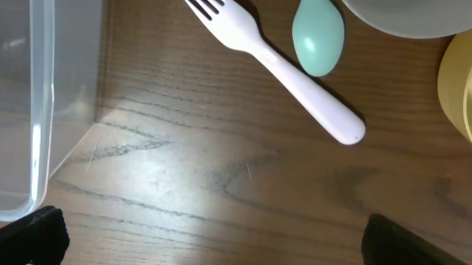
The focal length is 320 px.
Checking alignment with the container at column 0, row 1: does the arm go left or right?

left

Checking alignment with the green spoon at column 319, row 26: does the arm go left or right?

right

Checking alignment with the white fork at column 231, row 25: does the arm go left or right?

right

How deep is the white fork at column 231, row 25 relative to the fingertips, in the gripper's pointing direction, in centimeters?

roughly 14.3 centimeters

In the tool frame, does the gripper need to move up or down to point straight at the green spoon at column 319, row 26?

up

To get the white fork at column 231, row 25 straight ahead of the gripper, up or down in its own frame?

up

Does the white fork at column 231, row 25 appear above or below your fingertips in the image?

above

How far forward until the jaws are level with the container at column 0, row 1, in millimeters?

roughly 161 millimeters

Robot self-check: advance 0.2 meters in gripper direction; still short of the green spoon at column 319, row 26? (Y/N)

N

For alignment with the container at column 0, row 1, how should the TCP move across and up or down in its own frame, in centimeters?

14.6 centimeters to the left; 5.4 centimeters up

